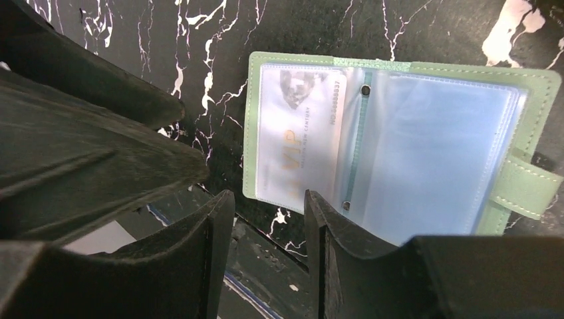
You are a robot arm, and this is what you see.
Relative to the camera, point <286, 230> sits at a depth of 8.6 in.
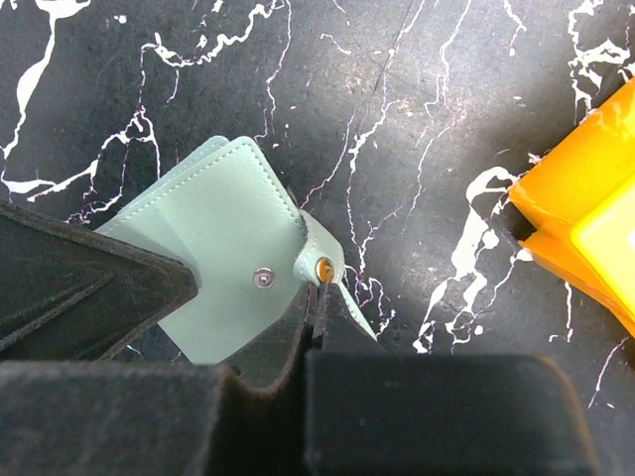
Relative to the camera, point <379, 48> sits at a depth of 6.6 in.
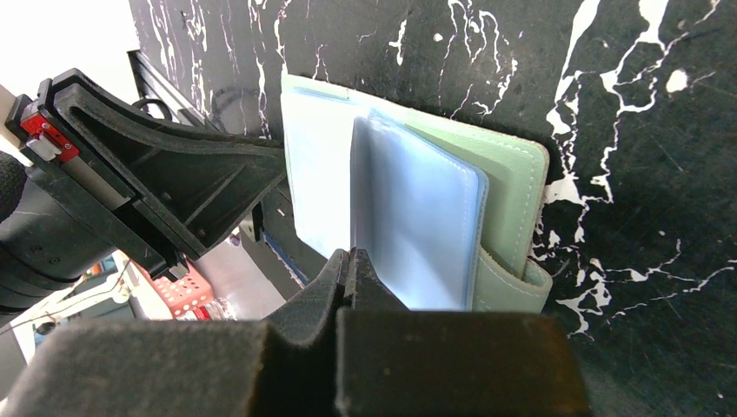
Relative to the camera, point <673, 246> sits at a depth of 3.7 in.
